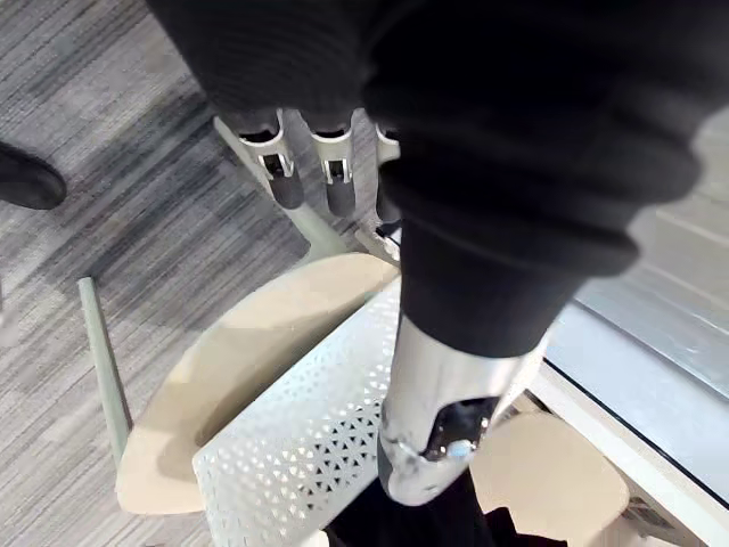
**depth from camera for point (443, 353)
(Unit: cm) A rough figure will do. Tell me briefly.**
From the lens, point (443, 353) is about 7 cm away.

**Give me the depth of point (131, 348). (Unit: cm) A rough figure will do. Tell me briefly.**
The camera is separated from point (131, 348) by 70 cm.

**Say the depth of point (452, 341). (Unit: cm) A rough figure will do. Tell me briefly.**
Point (452, 341) lies at roughly 7 cm from the camera.

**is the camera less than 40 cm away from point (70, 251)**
No.

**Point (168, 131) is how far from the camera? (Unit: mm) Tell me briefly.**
The distance between the lens and point (168, 131) is 544 mm.

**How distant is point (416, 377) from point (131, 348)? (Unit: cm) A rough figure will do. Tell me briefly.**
The distance from point (131, 348) to point (416, 377) is 80 cm.

